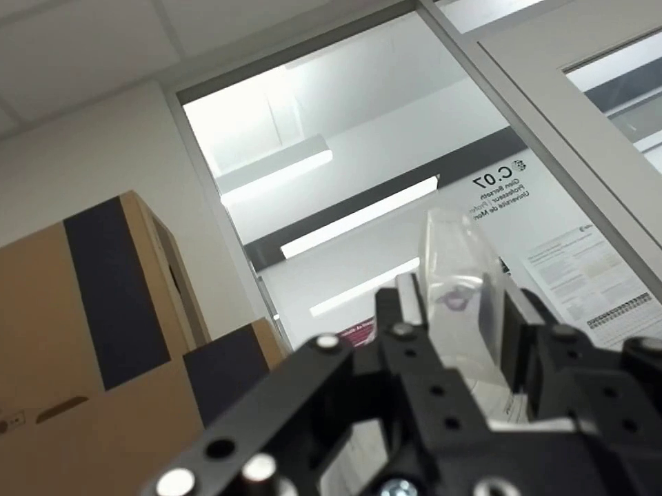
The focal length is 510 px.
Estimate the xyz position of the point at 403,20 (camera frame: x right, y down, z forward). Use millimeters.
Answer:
(326, -1030, 2272)

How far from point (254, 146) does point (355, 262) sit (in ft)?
2.34

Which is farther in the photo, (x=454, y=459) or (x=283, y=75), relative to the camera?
(x=283, y=75)

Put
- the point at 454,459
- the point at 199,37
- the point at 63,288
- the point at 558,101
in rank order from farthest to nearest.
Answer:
the point at 199,37, the point at 558,101, the point at 63,288, the point at 454,459

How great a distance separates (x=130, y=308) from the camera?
1051 mm

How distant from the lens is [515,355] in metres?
0.13

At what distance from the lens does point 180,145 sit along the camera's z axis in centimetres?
201.0

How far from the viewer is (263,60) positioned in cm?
224.2

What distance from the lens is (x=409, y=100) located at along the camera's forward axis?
2.48 m

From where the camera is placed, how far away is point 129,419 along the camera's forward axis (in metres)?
0.88

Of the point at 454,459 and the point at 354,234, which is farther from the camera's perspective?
the point at 354,234

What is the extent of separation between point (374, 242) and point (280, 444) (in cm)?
216.3

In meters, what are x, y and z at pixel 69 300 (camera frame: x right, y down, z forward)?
(-0.550, 0.110, 1.100)

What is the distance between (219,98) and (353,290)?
40.38 inches

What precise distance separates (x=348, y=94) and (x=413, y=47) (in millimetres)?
370

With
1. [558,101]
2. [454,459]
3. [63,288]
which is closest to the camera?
[454,459]

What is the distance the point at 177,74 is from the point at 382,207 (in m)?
1.03

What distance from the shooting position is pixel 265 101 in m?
2.30

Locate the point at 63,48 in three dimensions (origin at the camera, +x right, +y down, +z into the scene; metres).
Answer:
(-0.936, -0.701, 1.826)

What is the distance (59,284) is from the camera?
3.688 ft

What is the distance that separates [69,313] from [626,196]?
1501 millimetres

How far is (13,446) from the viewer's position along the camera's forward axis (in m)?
0.89

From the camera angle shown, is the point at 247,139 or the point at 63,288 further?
the point at 247,139
